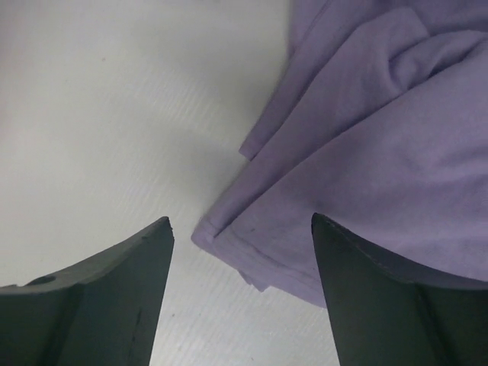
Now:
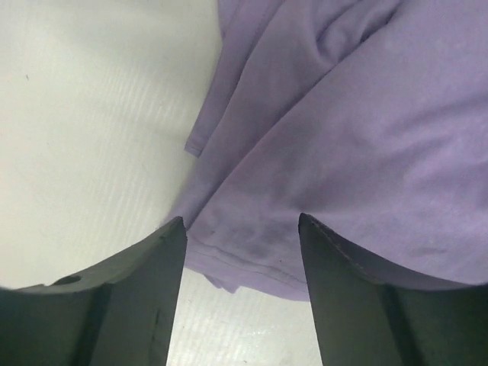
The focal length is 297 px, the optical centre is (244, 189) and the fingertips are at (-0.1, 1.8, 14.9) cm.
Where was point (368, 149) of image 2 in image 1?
[421, 174]
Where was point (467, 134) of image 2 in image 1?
out of view
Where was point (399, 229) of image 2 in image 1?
[439, 257]
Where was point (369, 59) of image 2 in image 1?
[439, 90]
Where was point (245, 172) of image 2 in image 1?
[297, 179]
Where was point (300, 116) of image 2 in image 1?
[362, 133]
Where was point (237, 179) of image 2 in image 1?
[287, 184]
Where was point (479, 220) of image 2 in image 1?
out of view
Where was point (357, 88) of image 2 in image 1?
[422, 116]
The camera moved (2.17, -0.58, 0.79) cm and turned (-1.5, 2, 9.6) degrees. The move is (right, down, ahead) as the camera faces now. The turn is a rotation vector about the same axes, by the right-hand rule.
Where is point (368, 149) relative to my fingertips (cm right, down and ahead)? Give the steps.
Same point in image 1: (421, 174)
Lens distortion: small
Without the rotation = (421, 174) rotated by (1.5, -2, -9.6) degrees = (402, 139)
Disparity in x = 402 - 368 = 34 px
Pixels from centre = 402 - 244 = 158 px
Depth = (focal length · move right - pixels from centre · move ahead) / disparity = (297 · 2.17 - 158 · 0.79) / 34 = (644.49 - 124.82) / 34 = 519.67 / 34 = 15.3 cm
Right of the camera = (x - centre x) · depth / focal length = (368 - 244) · 15.3 / 297 = 6.4 cm
Down from the camera = (y - centre y) · depth / focal length = (149 - 189) · 15.3 / 297 = -2.1 cm
Offset = (right, down, depth) - fingertips = (6.4, -2.1, 15.3) - (-0.1, 1.8, 14.9) = (6.5, -3.9, 0.4) cm
Is that point where the fingertips would close? no
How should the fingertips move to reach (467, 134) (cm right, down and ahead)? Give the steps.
Same point in image 1: out of view, so can't triangulate
Depth by eye ≈ 14.3 cm
Right of the camera ≈ 11.0 cm
Down from the camera ≈ -2.7 cm
Offset = (right, down, depth) - fingertips = (11.0, -2.7, 14.3) - (-0.1, 1.8, 14.9) = (11.1, -4.5, -0.6) cm
Is that point where the fingertips would close? no
